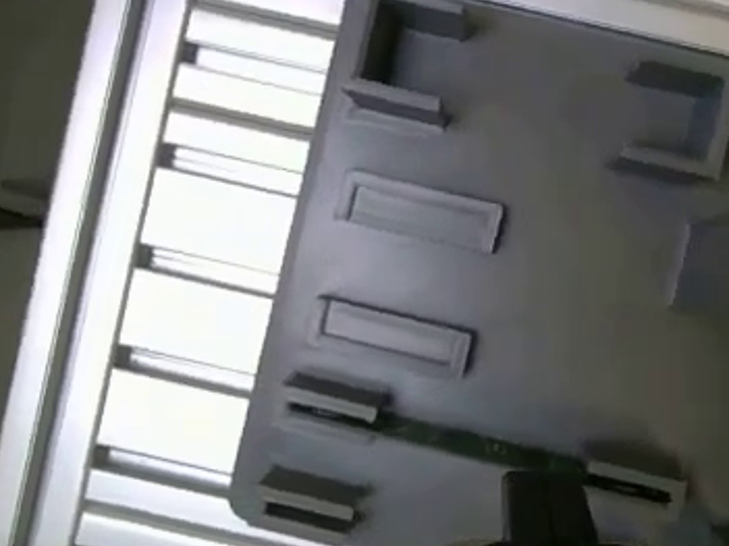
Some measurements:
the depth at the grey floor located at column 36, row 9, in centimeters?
120.1
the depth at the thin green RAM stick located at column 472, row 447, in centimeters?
29.7
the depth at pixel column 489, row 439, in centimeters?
30.2
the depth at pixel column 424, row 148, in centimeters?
30.2
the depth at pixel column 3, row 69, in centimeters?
121.3
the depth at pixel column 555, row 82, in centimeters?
29.4
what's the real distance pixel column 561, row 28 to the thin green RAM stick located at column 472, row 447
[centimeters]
15.8
